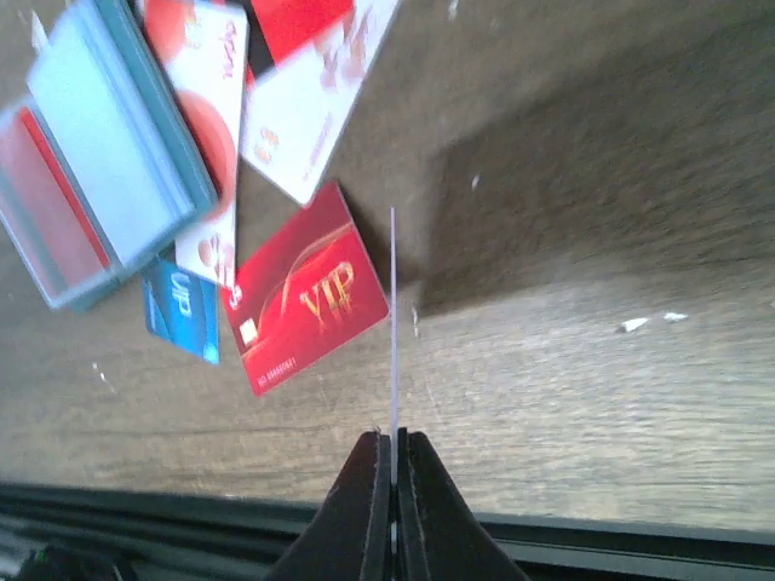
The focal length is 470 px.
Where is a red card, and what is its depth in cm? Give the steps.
Position in the image: (308, 293)
Opposite edges: (268, 244), (334, 349)
Apparent size = √((334 − 268)² + (349 − 244)²) = 124 px
Physical size ≈ 5.2 cm
Distance = focal length × physical size ÷ apparent size = 470 × 5.2 ÷ 124 = 19.7 cm
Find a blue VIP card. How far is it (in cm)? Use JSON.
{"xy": [182, 301], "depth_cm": 23.3}
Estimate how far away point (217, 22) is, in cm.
17.2
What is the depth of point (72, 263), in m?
0.245
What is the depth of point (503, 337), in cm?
15.7
